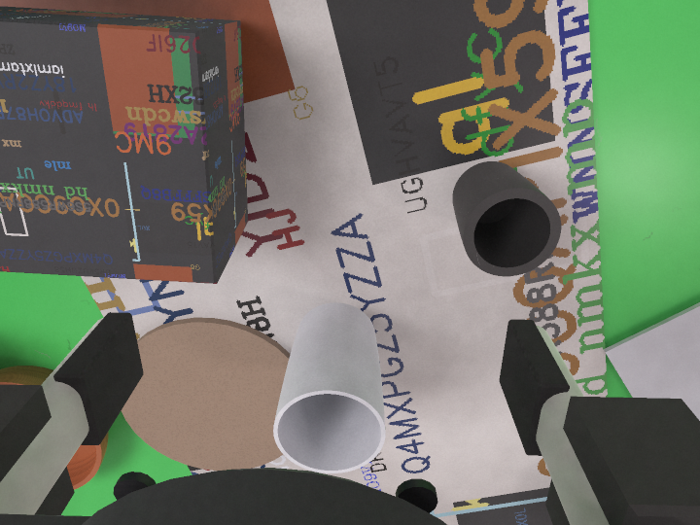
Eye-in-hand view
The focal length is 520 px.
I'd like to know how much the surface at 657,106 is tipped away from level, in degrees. approx. 0°
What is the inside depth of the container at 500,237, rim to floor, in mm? approx. 36 millimetres
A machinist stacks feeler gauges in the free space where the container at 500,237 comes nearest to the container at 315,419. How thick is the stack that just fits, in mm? approx. 57 millimetres
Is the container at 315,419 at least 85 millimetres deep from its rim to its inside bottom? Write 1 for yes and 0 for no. 0
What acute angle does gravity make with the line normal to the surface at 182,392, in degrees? approx. 0°
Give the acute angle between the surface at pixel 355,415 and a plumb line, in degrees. approx. 2°
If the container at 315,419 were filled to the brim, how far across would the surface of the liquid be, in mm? approx. 38 millimetres
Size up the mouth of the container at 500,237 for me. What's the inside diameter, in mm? approx. 26 millimetres
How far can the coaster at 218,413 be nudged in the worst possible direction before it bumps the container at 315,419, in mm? approx. 6 millimetres
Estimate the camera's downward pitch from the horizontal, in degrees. approx. 63°
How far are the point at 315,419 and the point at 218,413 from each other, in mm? approx. 68 millimetres
